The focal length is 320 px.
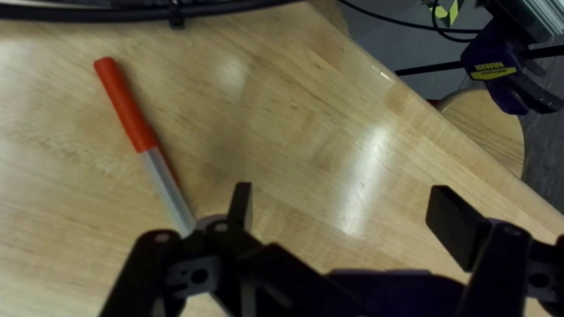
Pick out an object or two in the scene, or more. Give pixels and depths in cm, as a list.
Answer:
- slim orange-red-capped pen (147, 147): 14.6 cm

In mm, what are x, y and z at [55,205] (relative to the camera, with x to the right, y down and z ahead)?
(-99, 20, 141)

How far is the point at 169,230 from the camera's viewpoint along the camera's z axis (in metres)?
0.109

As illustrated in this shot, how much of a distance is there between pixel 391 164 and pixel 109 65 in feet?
0.535

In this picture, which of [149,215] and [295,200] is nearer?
[149,215]

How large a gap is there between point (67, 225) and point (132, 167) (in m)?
0.037

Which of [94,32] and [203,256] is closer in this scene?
[203,256]

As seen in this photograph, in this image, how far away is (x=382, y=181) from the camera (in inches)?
8.00

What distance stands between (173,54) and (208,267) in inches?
3.83

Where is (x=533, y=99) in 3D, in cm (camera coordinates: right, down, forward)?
(28.8, -6.9, 37.2)

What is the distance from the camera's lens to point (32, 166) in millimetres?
136

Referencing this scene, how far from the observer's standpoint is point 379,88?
193 mm

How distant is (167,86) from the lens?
151 millimetres

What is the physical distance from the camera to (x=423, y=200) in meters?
0.218

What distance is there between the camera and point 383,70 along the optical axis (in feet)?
0.631

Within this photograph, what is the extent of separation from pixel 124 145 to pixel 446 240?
0.494ft

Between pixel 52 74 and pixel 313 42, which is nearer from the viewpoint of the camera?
pixel 52 74

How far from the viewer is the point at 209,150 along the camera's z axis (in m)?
0.162
